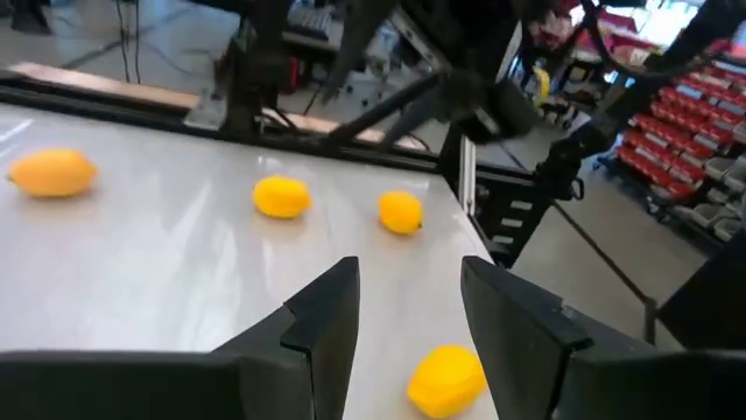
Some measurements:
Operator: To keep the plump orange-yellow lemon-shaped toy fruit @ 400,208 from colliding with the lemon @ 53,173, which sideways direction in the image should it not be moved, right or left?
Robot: left
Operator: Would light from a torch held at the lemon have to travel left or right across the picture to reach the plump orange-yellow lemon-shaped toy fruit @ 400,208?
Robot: right
